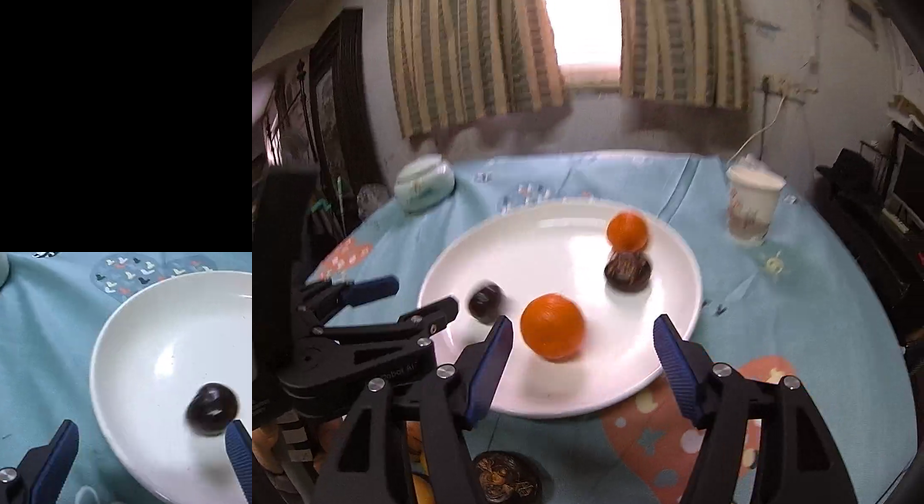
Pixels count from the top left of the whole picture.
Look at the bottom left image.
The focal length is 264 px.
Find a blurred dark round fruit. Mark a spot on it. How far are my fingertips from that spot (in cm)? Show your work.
Where the fingertips would meet: at (150, 423), depth ~ 13.1 cm
Blurred dark round fruit: at (212, 410), depth ~ 16.1 cm
Forward = object depth - fingertip depth = 16.1 - 13.1 = 3.0 cm
Right of the fingertips ~ 3.9 cm
Down from the fingertips ~ 0.0 cm
Straight-line distance = sqrt(forward**2 + right**2 + down**2) = sqrt(3.0**2 + 3.9**2 + 0.0**2) = 4.9 cm
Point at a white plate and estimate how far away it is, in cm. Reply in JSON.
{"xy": [172, 340], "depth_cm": 23.9}
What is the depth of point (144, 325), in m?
0.237
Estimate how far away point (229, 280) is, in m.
0.270
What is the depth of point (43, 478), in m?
0.076
